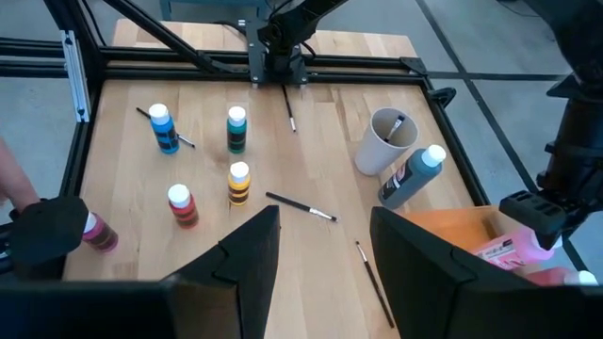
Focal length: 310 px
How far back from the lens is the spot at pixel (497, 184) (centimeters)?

About 175.7 centimeters.

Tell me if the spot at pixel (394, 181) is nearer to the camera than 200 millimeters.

No.

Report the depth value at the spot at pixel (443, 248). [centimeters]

About 7.3 centimeters.

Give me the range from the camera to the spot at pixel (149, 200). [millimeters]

About 501 millimeters.

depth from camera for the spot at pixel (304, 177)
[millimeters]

About 576 millimeters.

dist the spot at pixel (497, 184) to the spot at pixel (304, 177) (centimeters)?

About 163.7 centimeters.

